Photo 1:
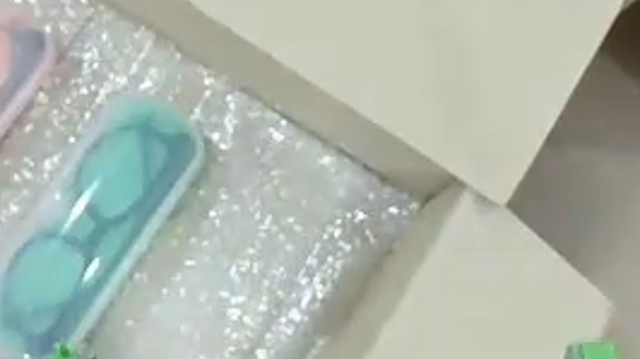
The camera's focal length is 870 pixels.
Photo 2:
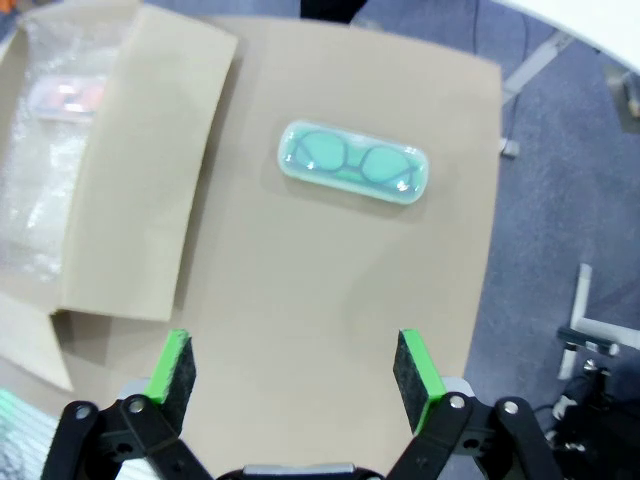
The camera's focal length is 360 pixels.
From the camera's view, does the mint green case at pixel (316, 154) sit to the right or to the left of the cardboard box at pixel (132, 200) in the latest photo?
Right.
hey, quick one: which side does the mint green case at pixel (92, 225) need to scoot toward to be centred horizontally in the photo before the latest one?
Right.
